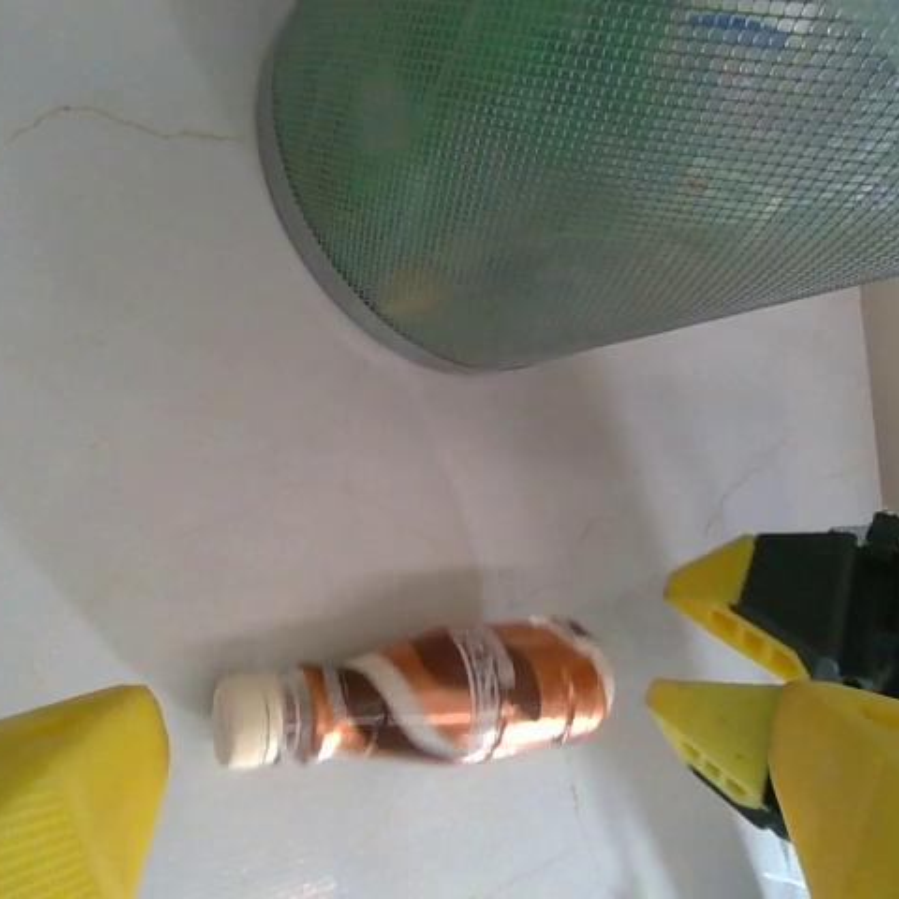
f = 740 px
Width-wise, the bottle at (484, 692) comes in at 4.4 cm.
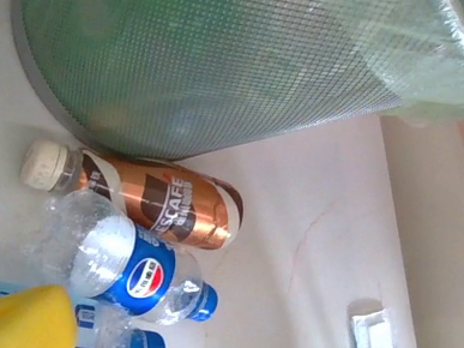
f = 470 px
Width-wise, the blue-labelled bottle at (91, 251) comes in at 4.8 cm.
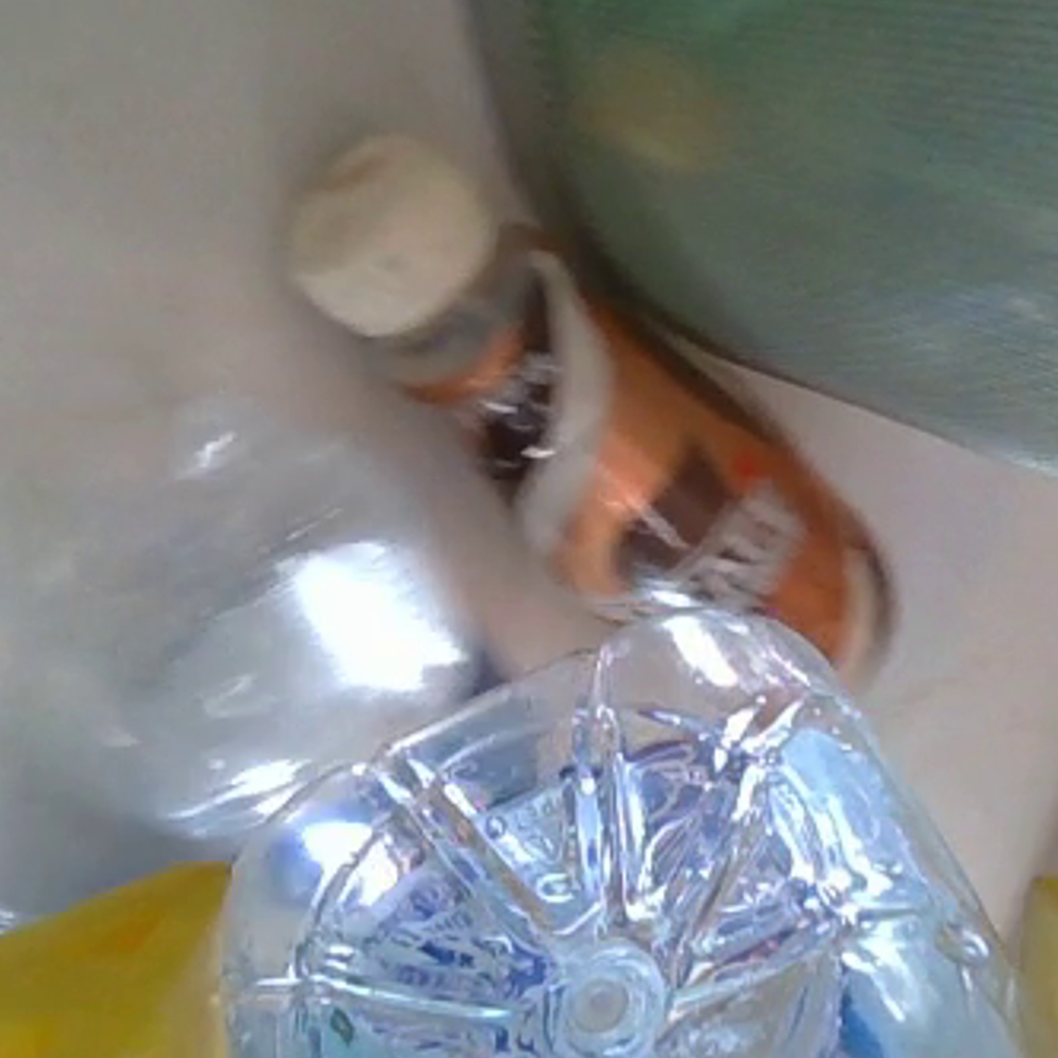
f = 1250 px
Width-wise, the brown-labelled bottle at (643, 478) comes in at 4.1 cm.
